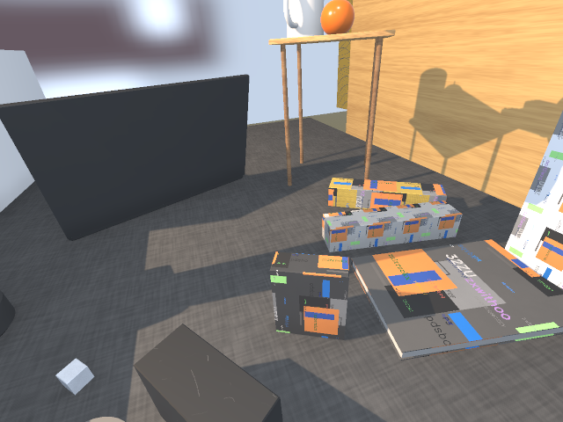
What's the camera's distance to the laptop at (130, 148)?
approx. 439 millimetres
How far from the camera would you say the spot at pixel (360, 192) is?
approx. 482 millimetres
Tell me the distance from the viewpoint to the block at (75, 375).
approx. 244 millimetres
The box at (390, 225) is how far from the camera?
approx. 386 millimetres
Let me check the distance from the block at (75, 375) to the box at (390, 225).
approx. 379 millimetres
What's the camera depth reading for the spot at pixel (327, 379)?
approx. 246 millimetres
